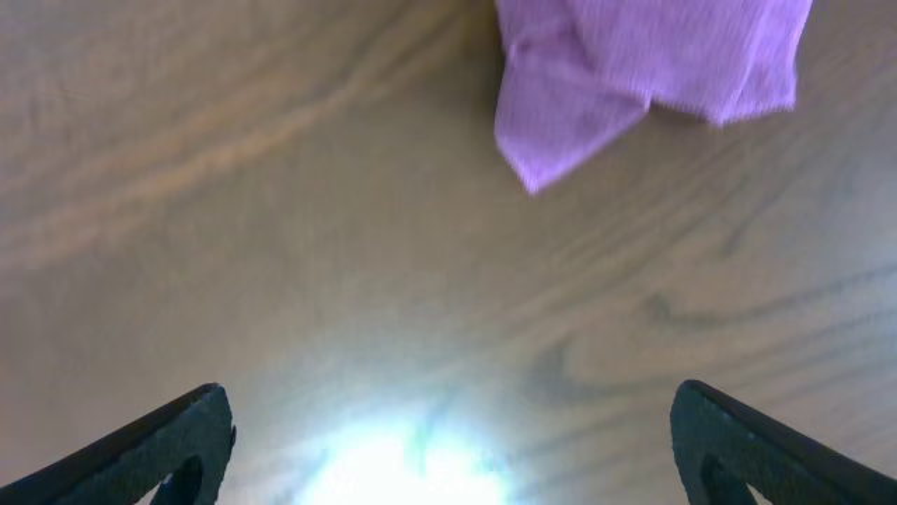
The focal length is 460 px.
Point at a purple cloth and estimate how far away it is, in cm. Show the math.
Position in the image: (608, 56)
Opposite edges: (501, 96), (793, 96)
Span in pixels = 793 − 501 = 292 px
Actual span ≈ 16.7 cm
Distance from the camera = focal length × actual span / span in pixels = 460 × 16.7 / 292 = 26.3 cm
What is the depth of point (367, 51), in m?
0.275
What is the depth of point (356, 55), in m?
0.275
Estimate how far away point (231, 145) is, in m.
0.278
